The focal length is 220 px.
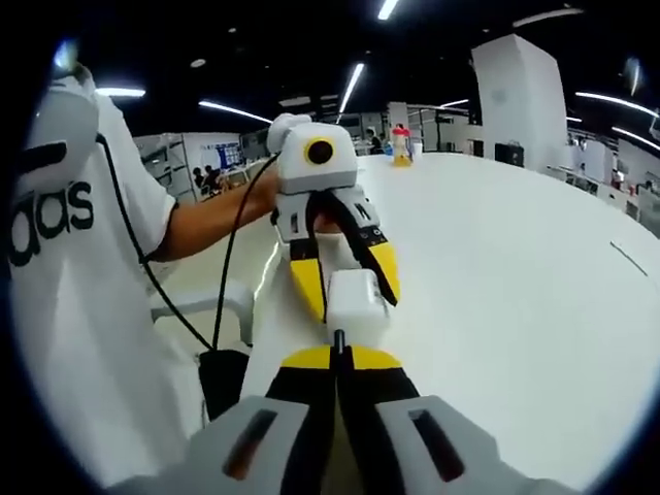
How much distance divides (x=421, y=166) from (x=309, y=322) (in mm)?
878

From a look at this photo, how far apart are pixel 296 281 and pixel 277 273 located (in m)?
0.083

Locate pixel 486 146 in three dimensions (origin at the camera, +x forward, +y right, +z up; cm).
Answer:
(255.6, 225.6, 164.4)

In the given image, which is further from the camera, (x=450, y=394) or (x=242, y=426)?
(x=450, y=394)

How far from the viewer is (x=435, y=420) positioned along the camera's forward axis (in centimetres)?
4.7

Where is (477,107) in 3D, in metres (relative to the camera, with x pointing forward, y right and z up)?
(2.392, 2.179, 2.312)

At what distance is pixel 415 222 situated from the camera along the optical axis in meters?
0.315

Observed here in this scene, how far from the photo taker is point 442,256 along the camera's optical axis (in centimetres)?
22.3

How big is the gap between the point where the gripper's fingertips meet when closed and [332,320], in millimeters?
22

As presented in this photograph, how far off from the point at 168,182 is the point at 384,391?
5617 mm

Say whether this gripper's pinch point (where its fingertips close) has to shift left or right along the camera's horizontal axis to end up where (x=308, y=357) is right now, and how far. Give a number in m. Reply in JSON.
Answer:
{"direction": "left", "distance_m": 0.027}

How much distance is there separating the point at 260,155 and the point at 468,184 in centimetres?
711.8

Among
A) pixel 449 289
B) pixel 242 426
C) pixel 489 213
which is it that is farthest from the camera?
pixel 489 213

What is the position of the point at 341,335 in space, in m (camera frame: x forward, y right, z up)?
(0.127, 0.000, -0.052)

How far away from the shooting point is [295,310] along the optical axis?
0.179 metres

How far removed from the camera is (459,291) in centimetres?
17.0

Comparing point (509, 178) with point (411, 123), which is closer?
point (509, 178)

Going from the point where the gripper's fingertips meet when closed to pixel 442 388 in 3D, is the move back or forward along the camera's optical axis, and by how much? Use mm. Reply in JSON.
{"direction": "back", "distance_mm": 28}

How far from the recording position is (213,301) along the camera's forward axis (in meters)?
0.329

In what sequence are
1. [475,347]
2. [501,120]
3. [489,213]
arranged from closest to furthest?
[475,347] → [489,213] → [501,120]

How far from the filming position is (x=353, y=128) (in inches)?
239.10

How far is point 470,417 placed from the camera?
0.077 metres

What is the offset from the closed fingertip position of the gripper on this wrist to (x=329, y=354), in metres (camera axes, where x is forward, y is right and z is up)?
(-0.027, -0.017, 0.004)

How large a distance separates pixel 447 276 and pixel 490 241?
0.355 feet

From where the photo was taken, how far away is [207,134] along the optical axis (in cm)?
492.8

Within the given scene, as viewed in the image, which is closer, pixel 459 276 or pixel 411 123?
pixel 459 276

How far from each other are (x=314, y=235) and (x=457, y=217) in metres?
0.253
